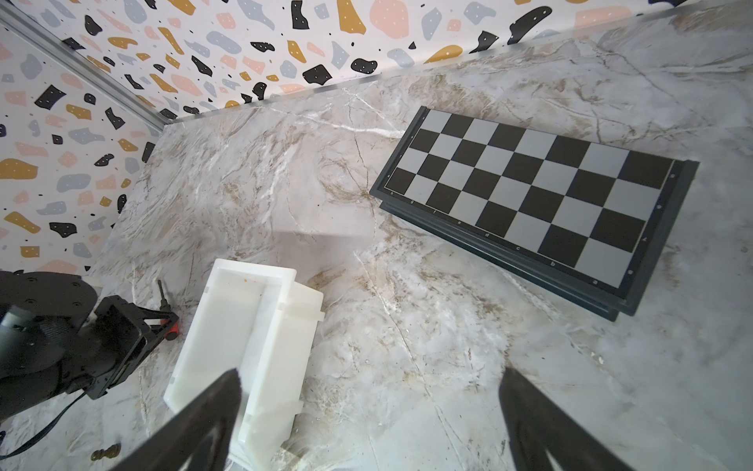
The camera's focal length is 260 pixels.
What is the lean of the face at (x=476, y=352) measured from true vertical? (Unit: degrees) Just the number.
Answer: 90
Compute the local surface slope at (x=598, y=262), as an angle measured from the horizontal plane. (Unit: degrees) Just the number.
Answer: 1
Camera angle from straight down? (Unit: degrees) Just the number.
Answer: 31
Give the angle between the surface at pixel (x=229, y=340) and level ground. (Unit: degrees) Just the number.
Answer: 89
